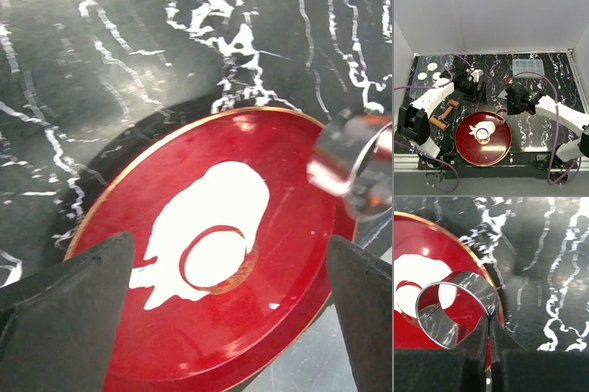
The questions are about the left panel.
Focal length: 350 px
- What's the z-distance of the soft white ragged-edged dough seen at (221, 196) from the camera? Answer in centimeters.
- Around 29.6 centimeters.
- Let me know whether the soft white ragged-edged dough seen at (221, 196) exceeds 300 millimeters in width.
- no
